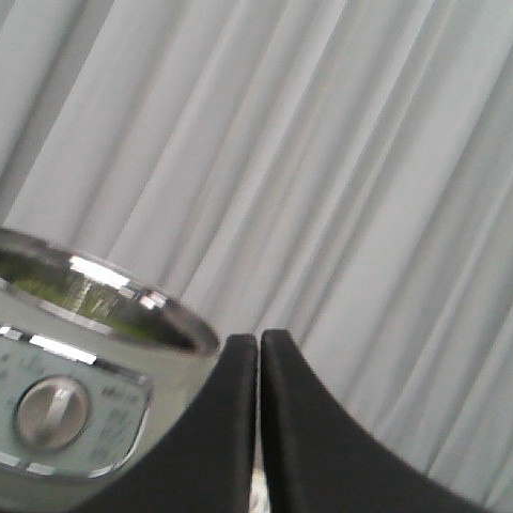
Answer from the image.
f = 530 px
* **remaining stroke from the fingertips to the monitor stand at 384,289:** No monitor stand visible
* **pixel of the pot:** 44,364
